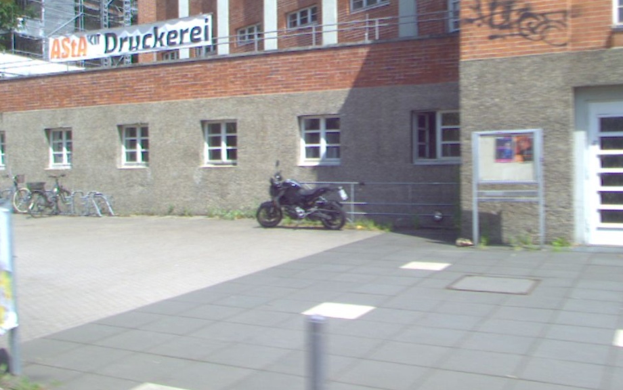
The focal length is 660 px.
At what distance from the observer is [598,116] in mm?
10805

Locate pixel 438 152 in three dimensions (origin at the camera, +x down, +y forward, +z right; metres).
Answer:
(-1.07, 17.27, 3.32)

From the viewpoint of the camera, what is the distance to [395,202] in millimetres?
15261

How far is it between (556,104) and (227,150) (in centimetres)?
940

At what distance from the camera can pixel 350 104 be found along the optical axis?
1574 cm

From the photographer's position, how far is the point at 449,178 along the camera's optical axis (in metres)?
14.7

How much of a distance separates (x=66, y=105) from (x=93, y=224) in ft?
17.5

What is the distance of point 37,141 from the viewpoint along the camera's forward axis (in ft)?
68.2

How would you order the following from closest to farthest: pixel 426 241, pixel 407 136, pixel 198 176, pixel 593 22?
1. pixel 593 22
2. pixel 426 241
3. pixel 407 136
4. pixel 198 176

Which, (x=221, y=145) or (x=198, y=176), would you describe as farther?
(x=221, y=145)

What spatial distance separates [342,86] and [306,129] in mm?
1572

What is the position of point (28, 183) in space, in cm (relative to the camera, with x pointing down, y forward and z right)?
(-36, 2105, -883)

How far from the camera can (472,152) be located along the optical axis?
37.2 ft

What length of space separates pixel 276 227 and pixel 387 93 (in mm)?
3919

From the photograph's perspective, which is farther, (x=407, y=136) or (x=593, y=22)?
(x=407, y=136)

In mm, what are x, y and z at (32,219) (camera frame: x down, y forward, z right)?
(609, 17889, -7391)

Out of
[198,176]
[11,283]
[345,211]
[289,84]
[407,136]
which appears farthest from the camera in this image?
[198,176]

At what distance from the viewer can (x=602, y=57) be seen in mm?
10428

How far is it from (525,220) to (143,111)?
11.6 meters

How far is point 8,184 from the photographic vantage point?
70.0 feet

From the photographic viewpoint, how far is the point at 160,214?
1844 cm

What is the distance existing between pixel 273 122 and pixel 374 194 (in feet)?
10.7
